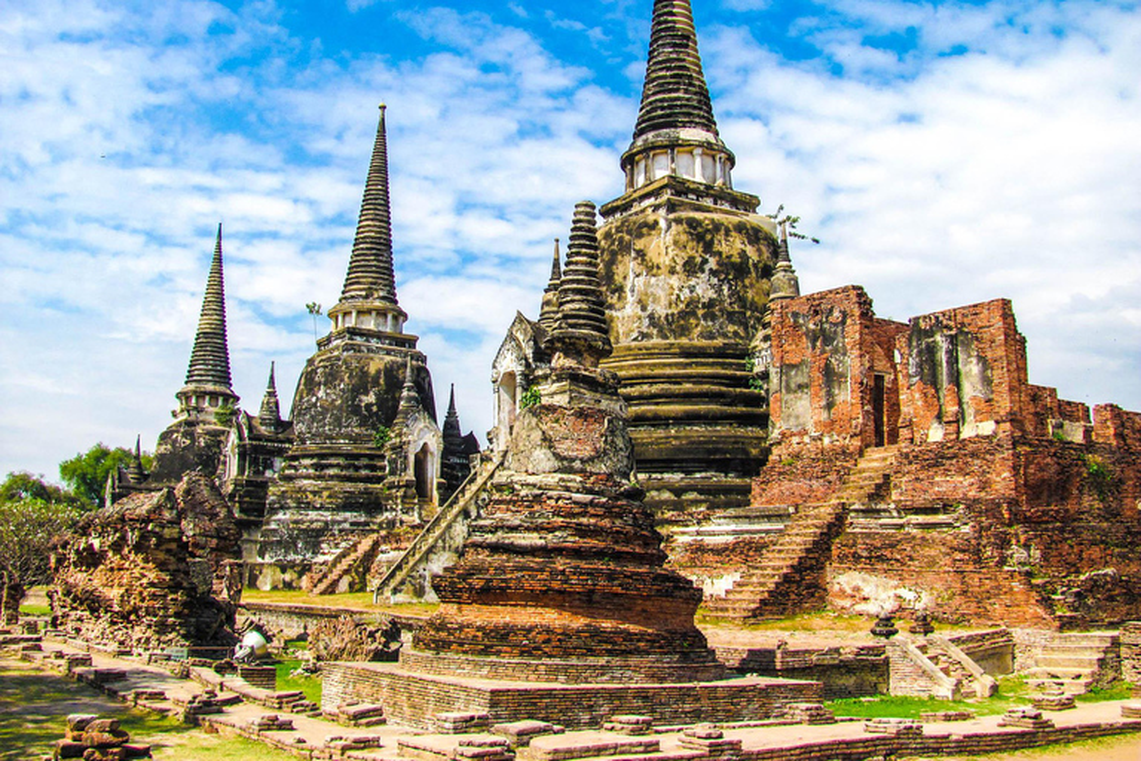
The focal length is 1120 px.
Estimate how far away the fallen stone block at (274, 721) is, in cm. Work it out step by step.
Edge pixels: (250, 723), (292, 721)
True size ≈ 37.2 cm
Size in the image = √((292 − 250)² + (723 − 721)²) = 42 px
Distance from the camera = focal length × true size ÷ size in the image = 1120 × 37.2 ÷ 42 = 992.0 cm
